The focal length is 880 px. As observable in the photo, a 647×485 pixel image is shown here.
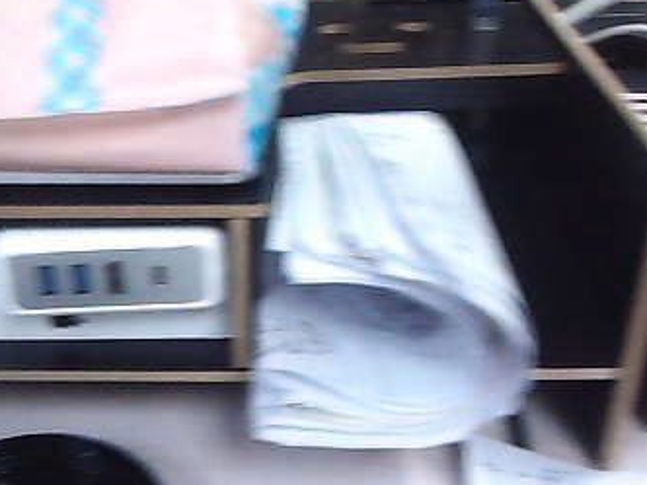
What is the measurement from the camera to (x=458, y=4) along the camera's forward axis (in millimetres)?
432

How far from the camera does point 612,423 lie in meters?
0.330

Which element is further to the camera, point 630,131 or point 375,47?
point 375,47

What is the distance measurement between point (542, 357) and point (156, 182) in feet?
0.487

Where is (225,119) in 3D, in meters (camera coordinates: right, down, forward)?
(-0.029, -0.036, 0.256)

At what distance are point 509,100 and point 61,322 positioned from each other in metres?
0.202

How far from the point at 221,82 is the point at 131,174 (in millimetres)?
46

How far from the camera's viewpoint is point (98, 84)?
24.6cm

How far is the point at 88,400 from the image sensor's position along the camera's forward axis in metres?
0.360

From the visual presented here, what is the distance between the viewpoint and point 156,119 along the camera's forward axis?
0.253 meters

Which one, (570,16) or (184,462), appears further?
(570,16)

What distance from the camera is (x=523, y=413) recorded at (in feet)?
1.203

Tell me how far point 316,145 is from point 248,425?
113 millimetres

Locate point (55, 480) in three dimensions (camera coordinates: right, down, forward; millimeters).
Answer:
(-94, 83, 308)

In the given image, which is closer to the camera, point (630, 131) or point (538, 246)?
point (630, 131)

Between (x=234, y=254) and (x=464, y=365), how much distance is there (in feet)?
0.264

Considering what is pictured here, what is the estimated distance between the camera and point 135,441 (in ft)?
1.121

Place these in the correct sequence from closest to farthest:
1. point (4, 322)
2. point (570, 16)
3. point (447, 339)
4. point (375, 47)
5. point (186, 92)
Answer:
point (186, 92) → point (447, 339) → point (4, 322) → point (375, 47) → point (570, 16)

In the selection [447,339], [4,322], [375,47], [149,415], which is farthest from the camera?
[375,47]

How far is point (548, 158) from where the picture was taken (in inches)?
15.28

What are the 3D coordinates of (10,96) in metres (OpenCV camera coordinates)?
(-0.089, -0.042, 0.243)

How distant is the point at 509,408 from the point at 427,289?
52mm

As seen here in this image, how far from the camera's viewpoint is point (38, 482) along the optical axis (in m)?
0.306
